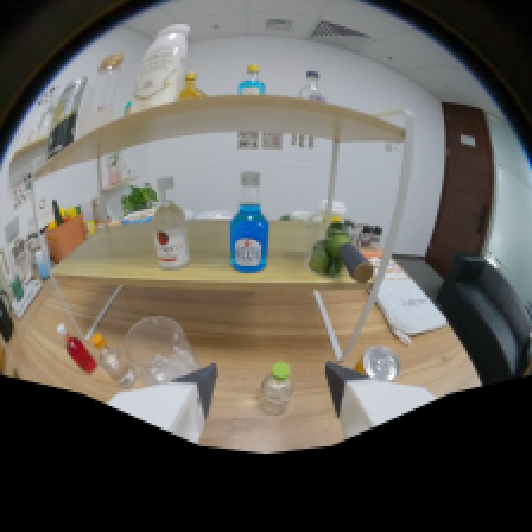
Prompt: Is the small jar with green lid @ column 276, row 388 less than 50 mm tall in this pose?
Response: No

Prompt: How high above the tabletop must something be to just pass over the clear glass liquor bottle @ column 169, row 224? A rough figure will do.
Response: Approx. 247 mm

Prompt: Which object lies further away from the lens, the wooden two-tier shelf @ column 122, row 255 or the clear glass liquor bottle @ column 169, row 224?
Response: The wooden two-tier shelf

